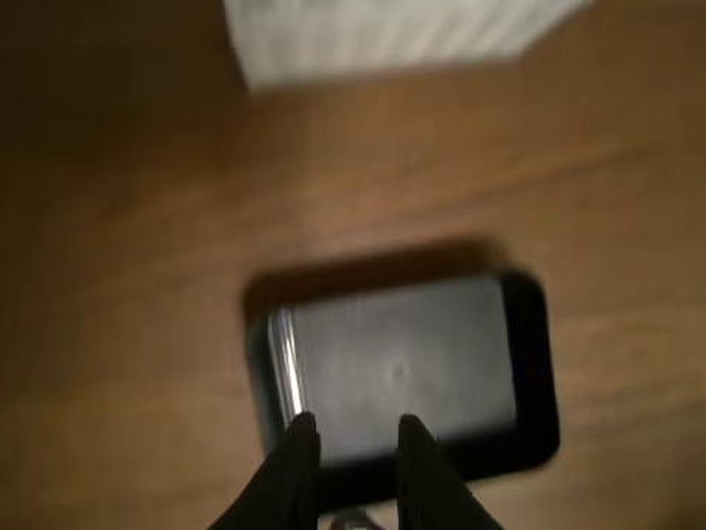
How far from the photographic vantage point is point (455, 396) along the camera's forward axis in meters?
0.335

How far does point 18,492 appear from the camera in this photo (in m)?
0.303

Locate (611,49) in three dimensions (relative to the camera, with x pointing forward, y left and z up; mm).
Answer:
(332, -182, 152)

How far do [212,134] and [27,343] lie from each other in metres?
0.175

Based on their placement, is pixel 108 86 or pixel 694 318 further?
pixel 694 318

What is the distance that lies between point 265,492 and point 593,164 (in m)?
0.344

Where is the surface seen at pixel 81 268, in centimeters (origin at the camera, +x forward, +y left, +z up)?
(29.7, 16.9, -0.2)

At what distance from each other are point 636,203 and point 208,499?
367mm

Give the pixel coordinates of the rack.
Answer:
[389,31]

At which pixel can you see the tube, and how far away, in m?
(286, 361), 0.316 m

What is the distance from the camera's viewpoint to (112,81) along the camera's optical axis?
290 mm

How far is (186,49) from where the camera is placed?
11.59 inches

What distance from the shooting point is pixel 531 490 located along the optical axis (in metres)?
0.352

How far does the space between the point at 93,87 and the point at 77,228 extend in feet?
0.284

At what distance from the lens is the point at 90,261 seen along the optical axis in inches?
11.72

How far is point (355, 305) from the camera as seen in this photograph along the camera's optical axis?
12.62 inches

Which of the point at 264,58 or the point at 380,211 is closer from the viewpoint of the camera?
the point at 264,58

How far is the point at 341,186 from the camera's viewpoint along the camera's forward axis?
1.033ft
